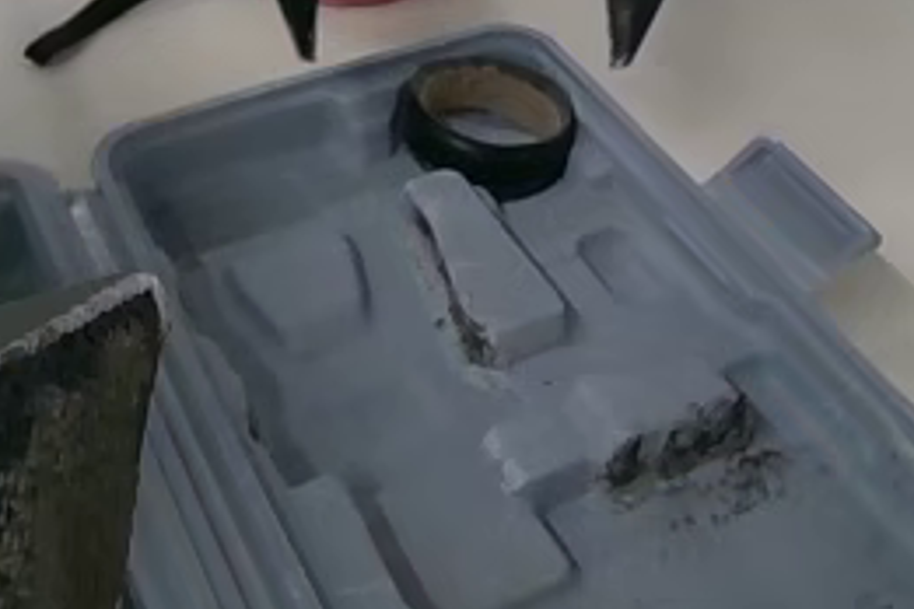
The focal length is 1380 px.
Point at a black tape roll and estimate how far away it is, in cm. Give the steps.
Location: (449, 92)
Edges: (406, 85), (569, 158)
Size in pixels = √((569 - 406)² + (158 - 85)²) = 179 px
Physical size ≈ 4.3 cm
Distance = focal length × physical size / size in pixels = 1380 × 4.3 / 179 = 33.2 cm
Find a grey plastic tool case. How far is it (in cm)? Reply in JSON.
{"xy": [513, 593], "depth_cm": 23.7}
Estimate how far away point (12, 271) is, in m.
0.299
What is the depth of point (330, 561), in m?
0.237
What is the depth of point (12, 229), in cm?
30.1
